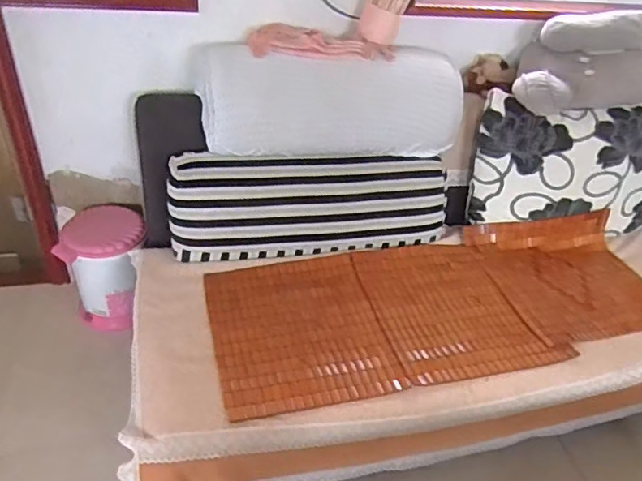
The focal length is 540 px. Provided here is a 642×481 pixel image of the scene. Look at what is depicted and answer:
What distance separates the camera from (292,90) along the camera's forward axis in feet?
4.629

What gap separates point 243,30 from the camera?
1498 millimetres

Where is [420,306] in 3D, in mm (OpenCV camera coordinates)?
(269, 178, 1455)

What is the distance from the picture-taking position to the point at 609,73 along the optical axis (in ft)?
5.492

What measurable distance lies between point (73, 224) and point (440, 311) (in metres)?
1.116

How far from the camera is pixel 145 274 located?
1.420m

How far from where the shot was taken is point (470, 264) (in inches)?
63.80

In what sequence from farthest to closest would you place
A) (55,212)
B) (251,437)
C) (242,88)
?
(55,212) → (242,88) → (251,437)

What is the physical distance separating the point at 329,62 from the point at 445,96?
373 mm

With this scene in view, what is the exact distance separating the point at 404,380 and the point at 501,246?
64.8cm

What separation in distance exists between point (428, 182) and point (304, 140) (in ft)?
1.349

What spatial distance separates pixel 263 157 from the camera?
143.1 cm

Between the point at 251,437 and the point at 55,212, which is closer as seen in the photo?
the point at 251,437

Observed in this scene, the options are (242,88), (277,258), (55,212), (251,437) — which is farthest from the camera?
(55,212)

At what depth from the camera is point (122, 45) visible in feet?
4.694

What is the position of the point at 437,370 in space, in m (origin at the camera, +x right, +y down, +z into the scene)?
(0.280, 0.314, 1.298)

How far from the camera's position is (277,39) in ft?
4.595

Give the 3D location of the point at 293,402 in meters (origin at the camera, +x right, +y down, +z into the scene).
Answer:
(-0.060, 0.353, 1.166)

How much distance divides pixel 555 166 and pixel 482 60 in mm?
415

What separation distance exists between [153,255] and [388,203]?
2.267 feet

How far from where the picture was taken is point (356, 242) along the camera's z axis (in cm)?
159.3

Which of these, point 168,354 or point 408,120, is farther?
point 408,120

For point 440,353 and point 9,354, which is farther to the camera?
point 9,354
